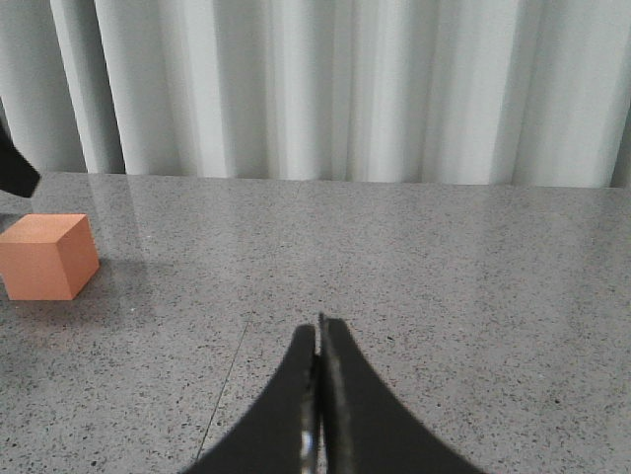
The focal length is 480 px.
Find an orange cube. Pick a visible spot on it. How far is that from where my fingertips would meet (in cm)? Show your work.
Where the fingertips would meet: pixel (324, 358), depth ≈ 11.7 cm
Orange cube: pixel (49, 259), depth ≈ 43.8 cm
Forward = object depth - fingertip depth = 43.8 - 11.7 = 32.1 cm
Right of the fingertips ≈ -23.8 cm
Down from the fingertips ≈ -0.2 cm
Distance = √(forward² + right² + down²) = √(32.1² + (-23.8)² + (-0.2)²) = 40.0 cm
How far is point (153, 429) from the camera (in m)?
0.325
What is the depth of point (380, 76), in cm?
66.2
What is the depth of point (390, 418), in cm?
7.4
